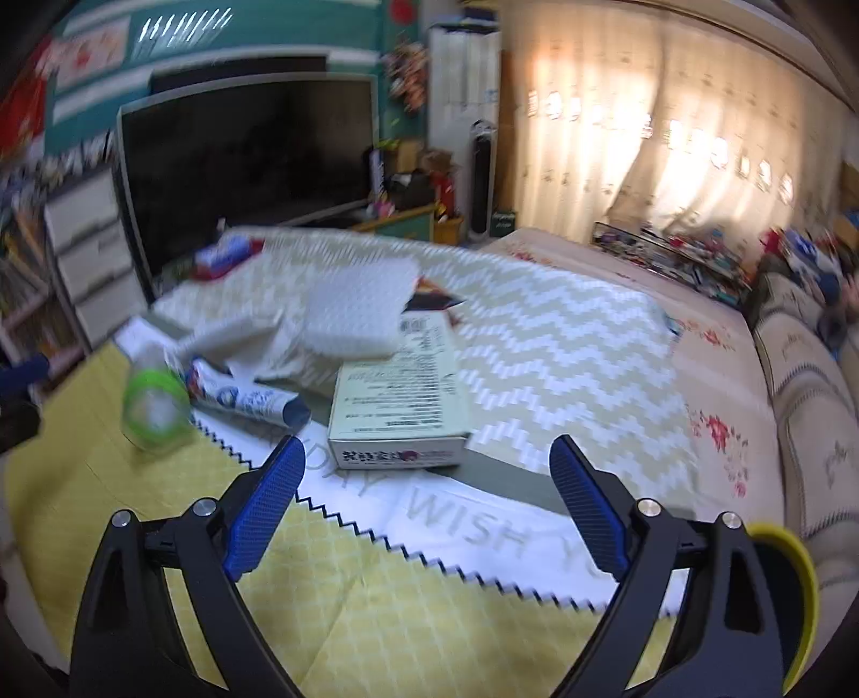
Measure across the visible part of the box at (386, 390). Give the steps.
Actual span ≈ 7.3 cm
Edge pixels: (335, 393), (462, 387)
Apparent span = √((462 - 335)² + (393 - 387)²) = 127 px
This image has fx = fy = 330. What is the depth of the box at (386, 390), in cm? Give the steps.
Distance from the camera = focal length × actual span / apparent span = 330 × 7.3 / 127 = 19.0 cm
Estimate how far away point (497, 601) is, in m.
0.12
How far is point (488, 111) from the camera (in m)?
1.94
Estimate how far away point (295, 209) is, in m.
1.59
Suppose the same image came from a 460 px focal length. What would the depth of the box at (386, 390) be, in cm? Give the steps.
Distance from the camera = focal length × actual span / apparent span = 460 × 7.3 / 127 = 26.4 cm
